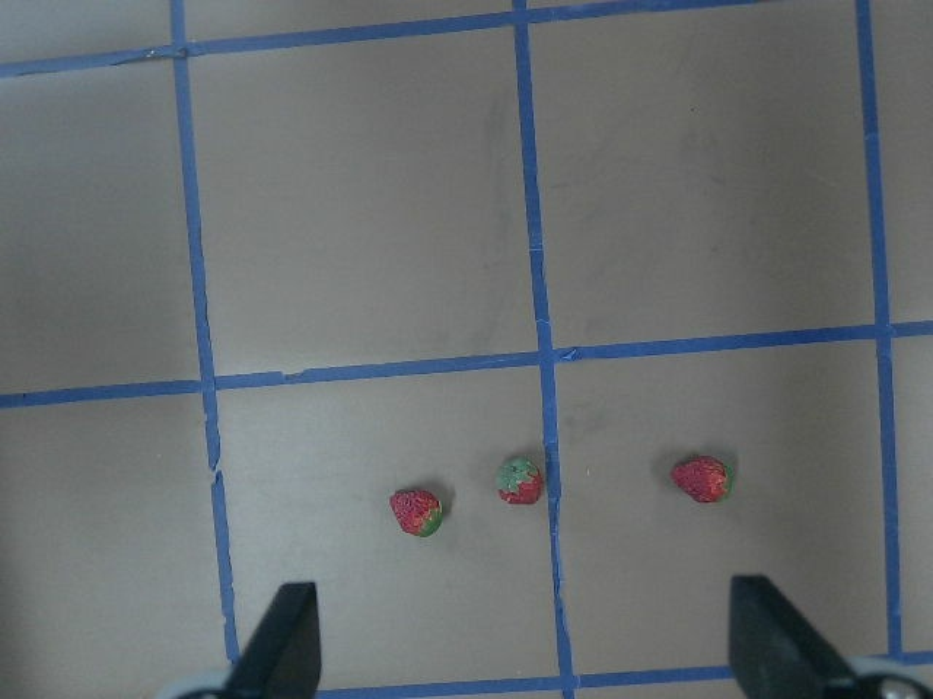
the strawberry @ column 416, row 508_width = 3 centimeters.
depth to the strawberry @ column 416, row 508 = 47 centimeters.
